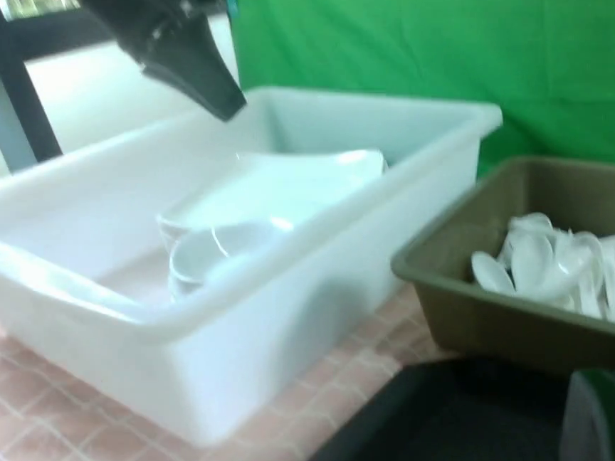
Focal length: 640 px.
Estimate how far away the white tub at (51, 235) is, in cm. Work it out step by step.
Real size ≈ 51.1 cm
Edge pixels: (22, 342), (474, 177)
Size in the image = √((474 - 22)² + (342 - 177)²) = 481 px
Distance from the camera = focal length × real size / size in the image = 640 × 51.1 / 481 = 68.0 cm
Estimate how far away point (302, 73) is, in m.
0.978
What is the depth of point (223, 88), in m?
0.508
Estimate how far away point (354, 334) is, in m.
0.625
